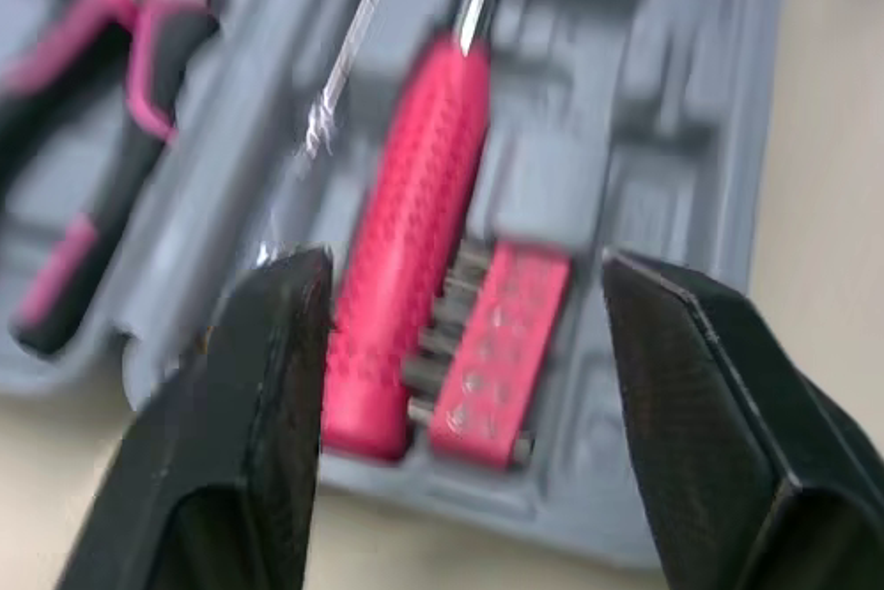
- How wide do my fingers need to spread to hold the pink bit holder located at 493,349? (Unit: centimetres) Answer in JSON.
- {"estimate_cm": 1.7}
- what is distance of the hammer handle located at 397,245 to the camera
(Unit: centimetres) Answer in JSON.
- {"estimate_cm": 16.1}
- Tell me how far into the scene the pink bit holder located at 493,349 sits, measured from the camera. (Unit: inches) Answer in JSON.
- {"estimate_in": 5.8}
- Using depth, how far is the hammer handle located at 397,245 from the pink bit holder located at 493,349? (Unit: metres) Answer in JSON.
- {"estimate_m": 0.034}
